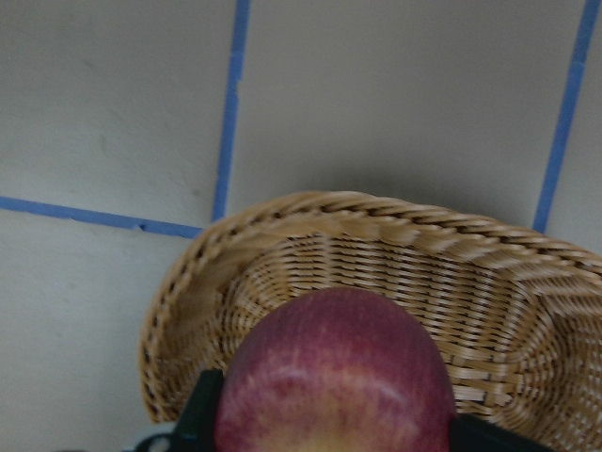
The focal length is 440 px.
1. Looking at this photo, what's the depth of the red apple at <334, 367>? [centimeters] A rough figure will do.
13cm
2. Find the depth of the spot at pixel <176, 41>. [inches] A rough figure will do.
12in
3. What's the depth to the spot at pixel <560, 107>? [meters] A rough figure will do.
0.29m
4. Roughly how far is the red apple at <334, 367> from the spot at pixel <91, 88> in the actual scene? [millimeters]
270mm
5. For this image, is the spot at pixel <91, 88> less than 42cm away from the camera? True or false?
true
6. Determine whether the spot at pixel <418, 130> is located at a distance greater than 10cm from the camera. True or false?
true
